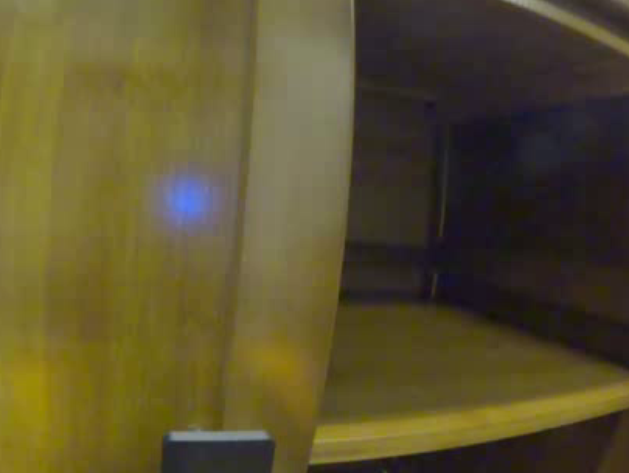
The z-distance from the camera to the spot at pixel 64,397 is 136 mm.
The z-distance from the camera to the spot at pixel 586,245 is 379 mm.
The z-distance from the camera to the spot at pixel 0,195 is 125 mm.
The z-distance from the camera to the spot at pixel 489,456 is 450 mm.
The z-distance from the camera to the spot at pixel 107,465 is 143 mm.
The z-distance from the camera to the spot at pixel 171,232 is 145 mm.
